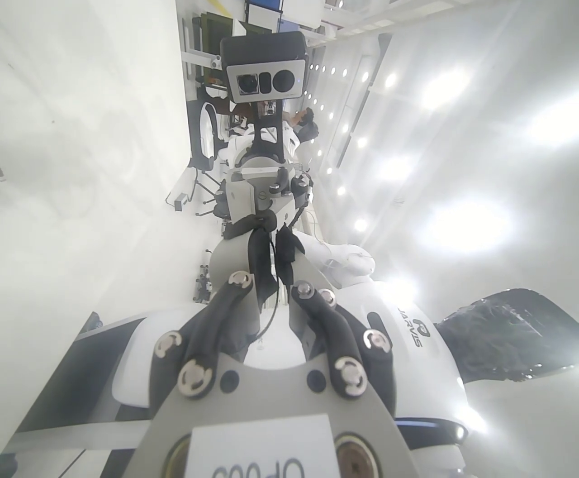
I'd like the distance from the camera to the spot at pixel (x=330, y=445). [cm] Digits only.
4.5
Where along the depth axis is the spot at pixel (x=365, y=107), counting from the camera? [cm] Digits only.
536.8
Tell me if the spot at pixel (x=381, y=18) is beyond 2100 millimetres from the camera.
Yes
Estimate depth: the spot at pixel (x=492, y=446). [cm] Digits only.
267.9
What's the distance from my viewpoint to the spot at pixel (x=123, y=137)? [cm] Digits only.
32.8
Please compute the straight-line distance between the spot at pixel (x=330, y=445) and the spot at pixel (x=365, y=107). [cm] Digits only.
677.0
